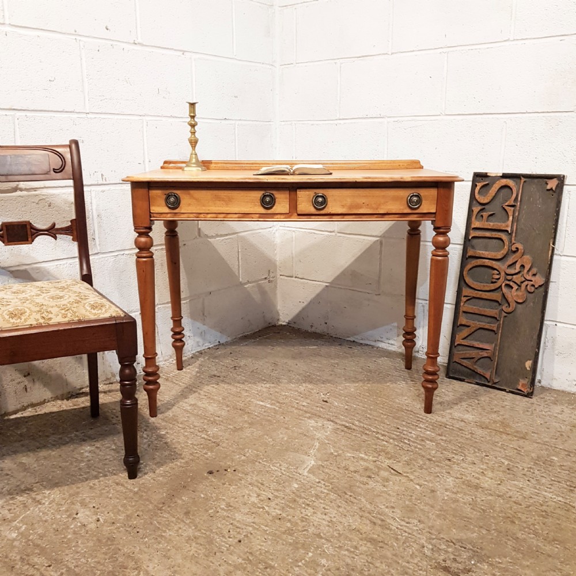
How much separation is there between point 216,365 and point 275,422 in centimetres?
55

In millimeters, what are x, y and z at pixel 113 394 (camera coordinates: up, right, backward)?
(-380, -625, -2078)

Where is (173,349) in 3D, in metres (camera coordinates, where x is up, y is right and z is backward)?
(-0.25, -0.47, -2.38)

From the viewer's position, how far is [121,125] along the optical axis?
2.07 metres

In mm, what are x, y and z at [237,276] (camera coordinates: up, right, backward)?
(51, -232, -2643)

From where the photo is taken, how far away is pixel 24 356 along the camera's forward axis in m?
1.35

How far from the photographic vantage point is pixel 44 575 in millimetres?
1219

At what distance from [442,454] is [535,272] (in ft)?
2.54

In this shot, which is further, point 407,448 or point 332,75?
point 332,75

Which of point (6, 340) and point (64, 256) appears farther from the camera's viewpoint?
point (64, 256)

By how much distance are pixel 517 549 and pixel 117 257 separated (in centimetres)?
158

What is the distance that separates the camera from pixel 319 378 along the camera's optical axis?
2225 mm

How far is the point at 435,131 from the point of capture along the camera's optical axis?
2.22 meters

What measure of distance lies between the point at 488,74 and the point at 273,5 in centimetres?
105

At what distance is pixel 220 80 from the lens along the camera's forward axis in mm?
2391

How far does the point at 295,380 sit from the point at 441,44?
1367 millimetres

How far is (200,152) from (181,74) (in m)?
0.31

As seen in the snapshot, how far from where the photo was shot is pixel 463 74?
2.12m

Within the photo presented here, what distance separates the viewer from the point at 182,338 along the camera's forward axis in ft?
7.73

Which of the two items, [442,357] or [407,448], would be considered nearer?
[407,448]

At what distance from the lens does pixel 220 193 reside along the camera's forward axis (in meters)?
1.72

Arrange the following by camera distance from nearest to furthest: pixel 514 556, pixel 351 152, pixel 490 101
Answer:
pixel 514 556, pixel 490 101, pixel 351 152

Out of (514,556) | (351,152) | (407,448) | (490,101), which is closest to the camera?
(514,556)
